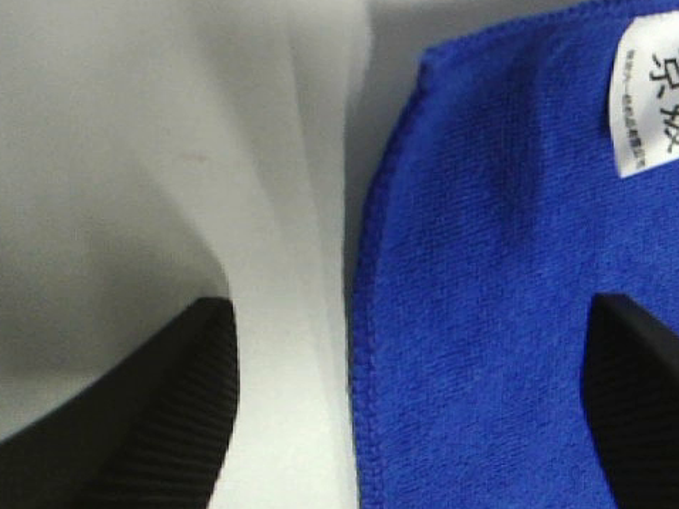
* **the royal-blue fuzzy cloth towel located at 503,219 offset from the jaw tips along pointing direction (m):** 0.03
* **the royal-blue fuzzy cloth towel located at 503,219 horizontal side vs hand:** right
